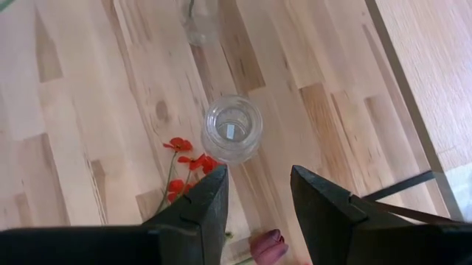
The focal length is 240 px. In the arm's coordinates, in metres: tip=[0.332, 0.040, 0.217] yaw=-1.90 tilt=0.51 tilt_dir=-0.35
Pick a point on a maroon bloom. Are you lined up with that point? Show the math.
Maroon bloom: pixel (267, 246)
Spot straight below the gripper: (245, 171)
Gap right in the image ~ 0.025 m
Gap up in the image ~ -0.093 m
Image right, in the arm's axes = (cos(yaw), sin(yaw)) = (cos(-1.90), sin(-1.90)) = (-0.323, -0.946)
Image up, in the arm's axes = (-sin(yaw), cos(yaw)) = (0.946, -0.323)
Move = gap right * image right + gap up * image up = 0.025 * (-0.323, -0.946) + (-0.093) * (0.946, -0.323) = (-0.096, 0.006) m
Goal = tip + move = (0.332, 0.040) + (-0.096, 0.006) = (0.236, 0.046) m
Length of the move = sqrt((-0.096)**2 + 0.006**2) = 0.096 m
Lined up (within 0.02 m)? 0.096 >= 0.02, so no
